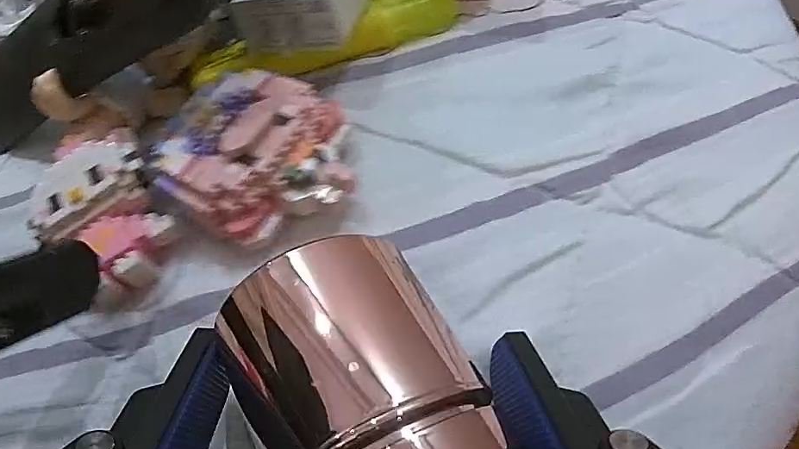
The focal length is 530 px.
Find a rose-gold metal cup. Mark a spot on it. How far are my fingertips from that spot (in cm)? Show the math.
Where the fingertips would meet: at (361, 354), depth ≈ 12.9 cm
Rose-gold metal cup: at (369, 408), depth ≈ 8.3 cm
Forward = object depth − fingertip depth = 8.3 − 12.9 = -4.6 cm
Right of the fingertips ≈ 0.1 cm
Down from the fingertips ≈ -0.4 cm
Distance = √(forward² + right² + down²) = √((-4.6)² + 0.1² + (-0.4)²) = 4.6 cm
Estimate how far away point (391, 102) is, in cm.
17.2
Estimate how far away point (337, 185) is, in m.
0.143
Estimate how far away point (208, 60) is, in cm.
18.8
